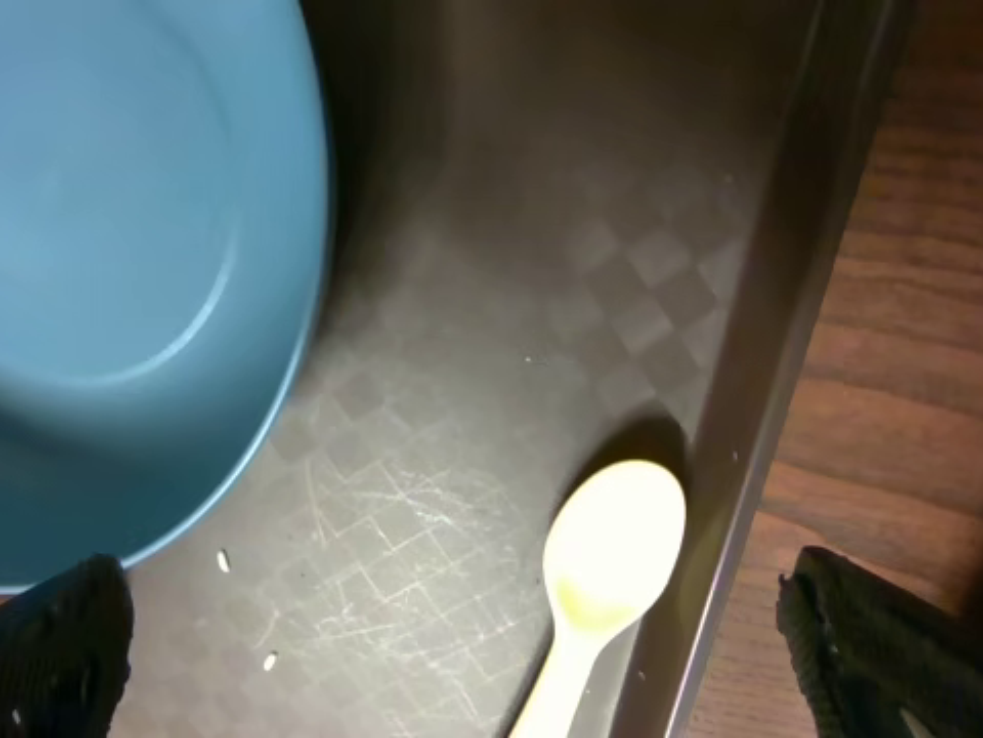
<question>Is the yellow spoon seen at (617, 529) leftward or rightward of the gripper?</question>
<answer>Right, as far as I can tell.</answer>
